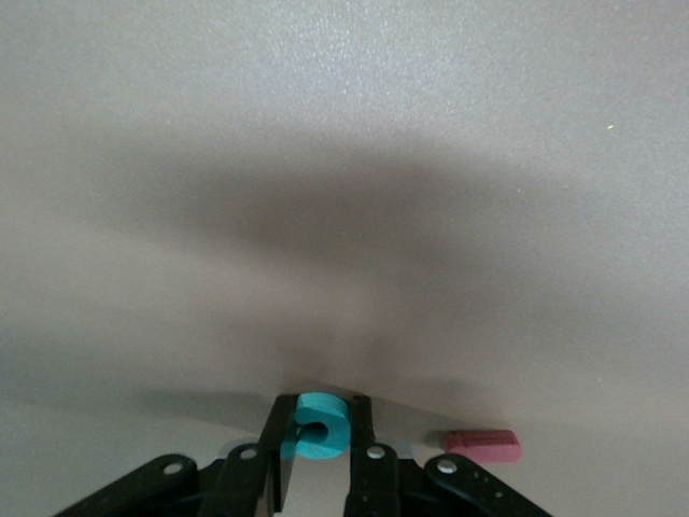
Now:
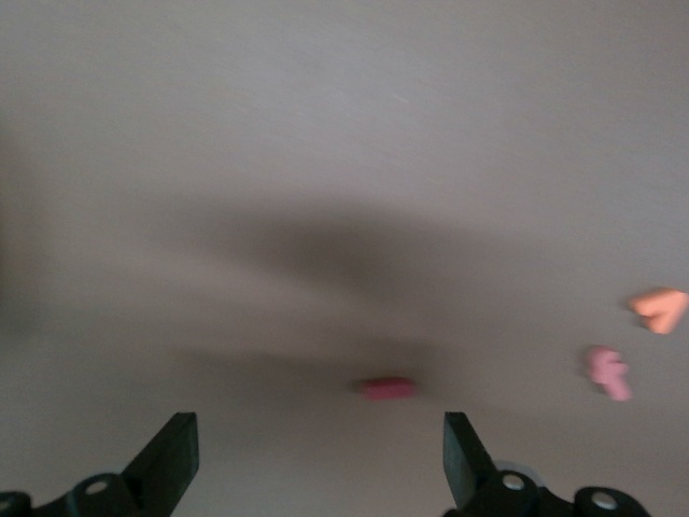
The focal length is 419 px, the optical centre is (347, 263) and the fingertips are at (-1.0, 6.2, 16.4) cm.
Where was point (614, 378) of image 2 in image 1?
out of view
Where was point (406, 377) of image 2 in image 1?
[506, 430]
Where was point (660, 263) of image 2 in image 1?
out of view
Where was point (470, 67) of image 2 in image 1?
out of view
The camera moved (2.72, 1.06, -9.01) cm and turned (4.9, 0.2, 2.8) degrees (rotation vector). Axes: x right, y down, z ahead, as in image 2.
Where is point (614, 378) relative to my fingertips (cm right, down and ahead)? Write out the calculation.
In image 1: out of view, so can't triangulate
Depth ≈ 23.7 cm
Right of the camera ≈ 15.3 cm
Down from the camera ≈ 6.6 cm
From the fingertips = (right, down, depth) − fingertips = (15.3, 6.6, 23.7) − (-1.0, 6.2, 16.4) = (16.3, 0.4, 7.3) cm
Between the fingers? no
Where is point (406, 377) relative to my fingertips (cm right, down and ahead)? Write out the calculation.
In image 1: (506, 430)
Lens distortion: small
Corrected for the turn = (506, 430) rotated by (-4.9, -0.2, -2.8) degrees = (520, 464)
Disparity in x = 520 − 406 = 114 px
Pixels from centre = 520 − 347 = 173 px
Depth = (focal length × move right − pixels from centre × move ahead) ÷ disparity = (419 × 2.72 − 173 × (-9.01)) ÷ 114 = (1139.68 − (-1558.73)) ÷ 114 = 2698.41 ÷ 114 = 23.7 cm
Right of the camera = (x − centre x) × depth ÷ focal length = (406 − 347) × 23.7 ÷ 419 = 3.3 cm
Down from the camera = (y − centre y) × depth ÷ focal length = (377 − 263) × 23.7 ÷ 419 = 6.4 cm
From the fingertips = (right, down, depth) − fingertips = (3.3, 6.4, 23.7) − (-1.0, 6.2, 16.4) = (4.3, 0.2, 7.3) cm
Between the fingers? no
